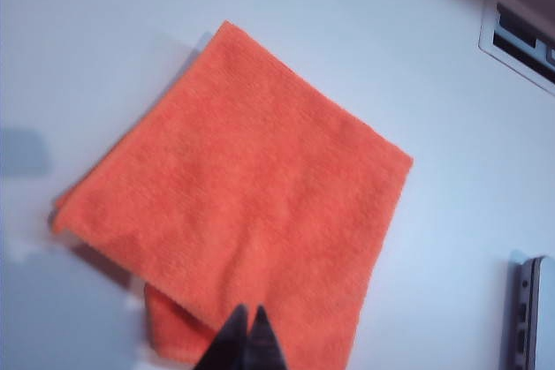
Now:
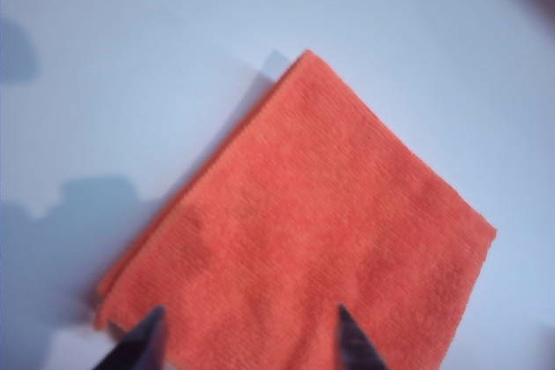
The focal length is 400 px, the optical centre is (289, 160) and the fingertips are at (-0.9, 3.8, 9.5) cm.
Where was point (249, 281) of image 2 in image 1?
[188, 203]
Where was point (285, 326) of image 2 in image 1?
[221, 238]
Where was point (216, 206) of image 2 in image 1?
[155, 145]
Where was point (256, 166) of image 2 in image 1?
[190, 115]
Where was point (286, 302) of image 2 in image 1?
[222, 220]
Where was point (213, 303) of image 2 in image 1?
[156, 220]
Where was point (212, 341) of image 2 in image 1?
[156, 248]
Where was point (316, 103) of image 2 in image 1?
[238, 62]
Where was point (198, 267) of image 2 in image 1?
[142, 192]
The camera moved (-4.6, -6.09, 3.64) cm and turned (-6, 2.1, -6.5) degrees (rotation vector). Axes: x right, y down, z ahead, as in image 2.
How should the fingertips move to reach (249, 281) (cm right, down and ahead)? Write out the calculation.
Same point in image 1: (188, 203)
Lens distortion: small
With the camera's turn undone = (188, 203) rotated by (6, -2.1, 6.5) degrees = (171, 149)
Shift in y = 149 − 281 = -132 px
Pixels from centre = 149 − 160 = -11 px
Depth = (focal length × move down − pixels from centre × move ahead) ÷ shift = (400 × (-6.09) − (-11) × 3.64) ÷ (-132) = (-2436 − (-40.04)) ÷ (-132) = -2395.96 ÷ (-132) = 18.2 cm
Right of the camera = (x − centre x) × depth ÷ focal length = (249 − 289) × 18.2 ÷ 400 = -1.8 cm
Down from the camera = (y − centre y) × depth ÷ focal length = (281 − 160) × 18.2 ÷ 400 = 5.5 cm
Offset = (right, down, depth) − fingertips = (-1.8, 5.5, 18.2) − (-0.9, 3.8, 9.5) = (-0.9, 1.7, 8.7) cm
Between the fingers? no
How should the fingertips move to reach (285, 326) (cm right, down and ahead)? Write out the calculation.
Same point in image 1: (221, 238)
Lens distortion: small
With the camera's turn undone = (221, 238) rotated by (6, -2.1, 6.5) degrees = (201, 187)
Shift in y = 187 − 326 = -139 px
Pixels from centre = 187 − 160 = 27 px
Depth = (focal length × move down − pixels from centre × move ahead) ÷ shift = (400 × (-6.09) − 27 × 3.64) ÷ (-139) = (-2436 − 98.28) ÷ (-139) = -2534.28 ÷ (-139) = 18.2 cm
Right of the camera = (x − centre x) × depth ÷ focal length = (285 − 289) × 18.2 ÷ 400 = -0.2 cm
Down from the camera = (y − centre y) × depth ÷ focal length = (326 − 160) × 18.2 ÷ 400 = 7.6 cm
Offset = (right, down, depth) − fingertips = (-0.2, 7.6, 18.2) − (-0.9, 3.8, 9.5) = (0.7, 3.8, 8.7) cm
Between the fingers? no
